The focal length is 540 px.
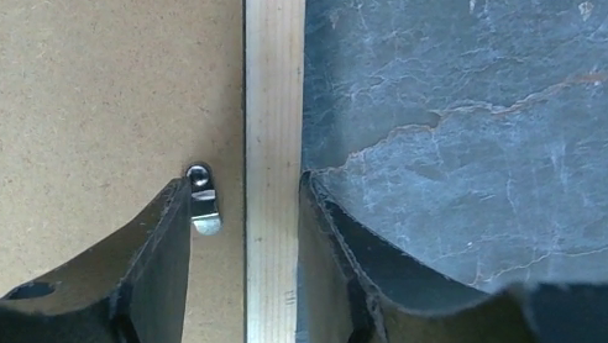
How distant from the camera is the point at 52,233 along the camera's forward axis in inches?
6.05

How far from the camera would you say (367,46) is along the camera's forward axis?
154mm

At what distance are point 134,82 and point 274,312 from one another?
0.278 ft

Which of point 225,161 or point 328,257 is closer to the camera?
point 328,257

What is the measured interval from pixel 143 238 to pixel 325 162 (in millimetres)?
79

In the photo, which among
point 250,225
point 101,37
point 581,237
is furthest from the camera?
point 581,237

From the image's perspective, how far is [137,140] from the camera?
5.80 inches

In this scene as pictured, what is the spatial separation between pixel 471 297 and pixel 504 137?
10.4cm

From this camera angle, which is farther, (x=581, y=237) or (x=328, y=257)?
(x=581, y=237)

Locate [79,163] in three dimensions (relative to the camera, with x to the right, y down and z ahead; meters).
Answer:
(-0.064, -0.002, 0.147)

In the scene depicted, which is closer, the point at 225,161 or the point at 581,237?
the point at 225,161

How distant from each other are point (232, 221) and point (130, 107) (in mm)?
46

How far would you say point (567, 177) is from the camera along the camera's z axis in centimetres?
17.5

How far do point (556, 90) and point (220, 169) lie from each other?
103 millimetres

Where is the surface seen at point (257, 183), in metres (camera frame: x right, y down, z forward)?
(-0.014, 0.003, 0.157)

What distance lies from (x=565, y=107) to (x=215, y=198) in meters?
0.108

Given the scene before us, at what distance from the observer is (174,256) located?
10.7cm

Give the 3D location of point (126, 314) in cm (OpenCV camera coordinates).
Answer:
(-2.3, 1.8, 6.7)

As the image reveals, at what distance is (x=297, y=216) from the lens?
6.41 inches

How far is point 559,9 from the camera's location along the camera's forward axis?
157 millimetres

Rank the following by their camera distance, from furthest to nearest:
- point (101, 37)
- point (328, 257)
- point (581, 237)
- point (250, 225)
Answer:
point (581, 237)
point (250, 225)
point (101, 37)
point (328, 257)

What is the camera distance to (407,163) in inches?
6.60

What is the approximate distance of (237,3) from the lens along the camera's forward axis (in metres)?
0.141
